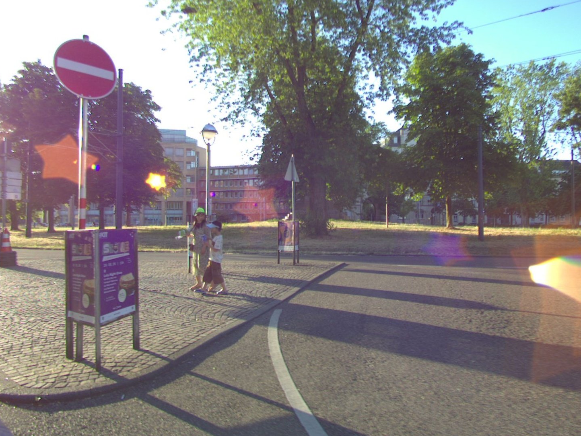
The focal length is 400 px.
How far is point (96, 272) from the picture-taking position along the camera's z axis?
1107cm

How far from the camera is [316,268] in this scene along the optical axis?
10.9 meters

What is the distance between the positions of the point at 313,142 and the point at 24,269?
1496 cm

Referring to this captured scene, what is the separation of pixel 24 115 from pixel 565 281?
41.2 metres

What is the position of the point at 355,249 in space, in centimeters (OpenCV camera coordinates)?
(342, 159, 2084)

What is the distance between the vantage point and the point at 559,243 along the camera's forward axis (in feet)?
71.6

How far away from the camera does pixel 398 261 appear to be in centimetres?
1413

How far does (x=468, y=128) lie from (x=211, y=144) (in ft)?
78.0

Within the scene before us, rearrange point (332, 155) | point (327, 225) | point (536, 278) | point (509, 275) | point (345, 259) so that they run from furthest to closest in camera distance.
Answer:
point (327, 225), point (332, 155), point (345, 259), point (509, 275), point (536, 278)

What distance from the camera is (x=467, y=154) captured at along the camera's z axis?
2770cm

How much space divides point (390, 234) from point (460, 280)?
19.8 meters

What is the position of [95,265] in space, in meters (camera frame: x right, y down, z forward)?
(-6.04, 1.44, 12.63)

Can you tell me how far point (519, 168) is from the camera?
29.8m

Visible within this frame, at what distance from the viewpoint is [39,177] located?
36639 mm

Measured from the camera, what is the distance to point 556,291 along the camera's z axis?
736 centimetres

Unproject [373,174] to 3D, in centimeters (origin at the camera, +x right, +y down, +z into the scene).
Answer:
(678, -350, 3269)

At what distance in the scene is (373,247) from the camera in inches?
827

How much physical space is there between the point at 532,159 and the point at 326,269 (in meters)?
54.1

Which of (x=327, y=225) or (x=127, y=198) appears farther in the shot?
(x=127, y=198)

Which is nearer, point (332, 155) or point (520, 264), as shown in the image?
point (520, 264)

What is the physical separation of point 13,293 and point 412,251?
55.9ft

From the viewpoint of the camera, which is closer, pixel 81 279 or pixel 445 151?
pixel 81 279

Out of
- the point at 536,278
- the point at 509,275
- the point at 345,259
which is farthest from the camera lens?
the point at 345,259
